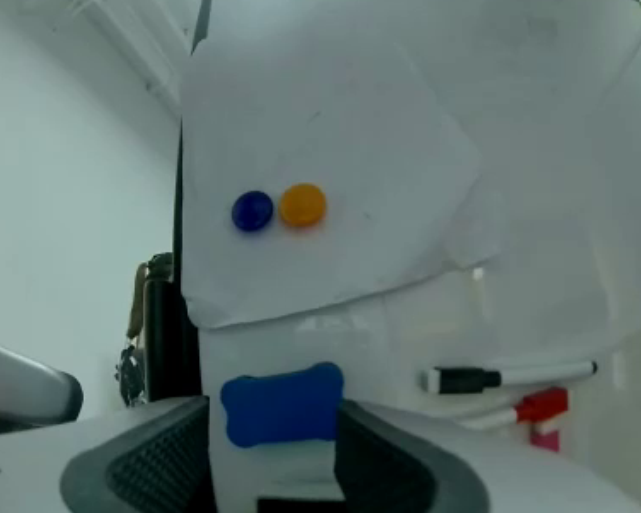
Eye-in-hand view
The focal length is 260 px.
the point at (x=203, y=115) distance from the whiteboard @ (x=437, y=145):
19.9 cm
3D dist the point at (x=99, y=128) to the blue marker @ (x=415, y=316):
not in this picture
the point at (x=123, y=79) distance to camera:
158.6 cm
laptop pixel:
no laptop in view
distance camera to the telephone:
telephone not found
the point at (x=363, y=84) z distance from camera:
19.7 cm
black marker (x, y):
(x=488, y=380)
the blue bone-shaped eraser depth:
12.4 cm
